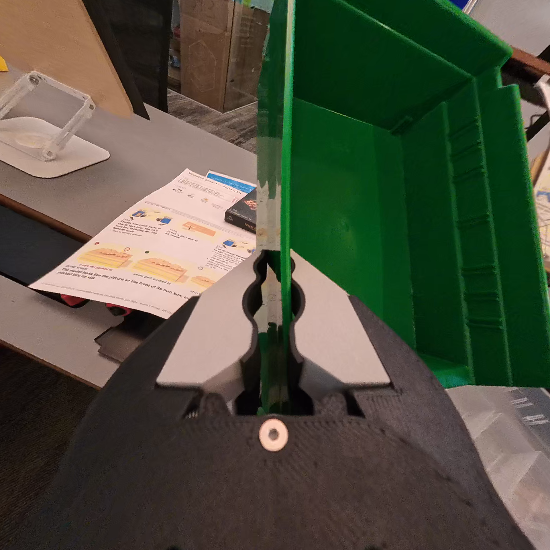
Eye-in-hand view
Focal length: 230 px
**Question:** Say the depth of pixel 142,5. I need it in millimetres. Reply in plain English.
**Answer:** Around 812 mm.

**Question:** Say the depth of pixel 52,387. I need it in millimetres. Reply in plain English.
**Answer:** Around 770 mm.

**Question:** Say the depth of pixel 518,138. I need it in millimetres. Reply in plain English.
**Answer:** Around 184 mm.

